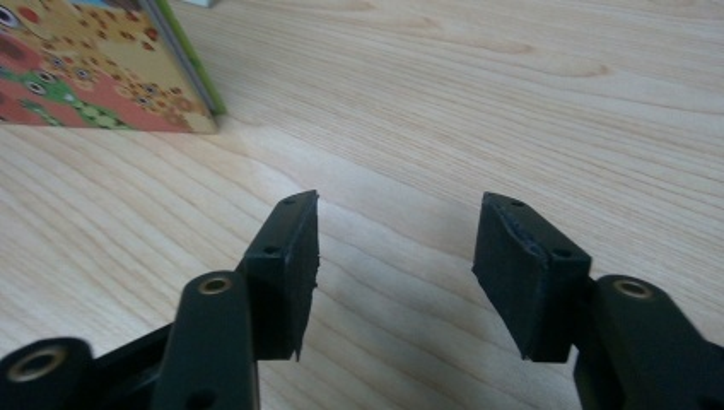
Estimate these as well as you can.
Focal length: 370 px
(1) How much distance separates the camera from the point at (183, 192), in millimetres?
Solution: That's 142mm.
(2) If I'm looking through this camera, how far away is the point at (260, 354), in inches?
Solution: Roughly 3.0in from the viewpoint.
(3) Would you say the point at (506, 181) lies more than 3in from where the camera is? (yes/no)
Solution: yes
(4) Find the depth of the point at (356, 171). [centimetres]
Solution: Roughly 14.2cm.
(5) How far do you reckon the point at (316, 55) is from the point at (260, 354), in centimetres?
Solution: Close to 14.6cm.
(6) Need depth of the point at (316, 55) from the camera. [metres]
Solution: 0.179m.
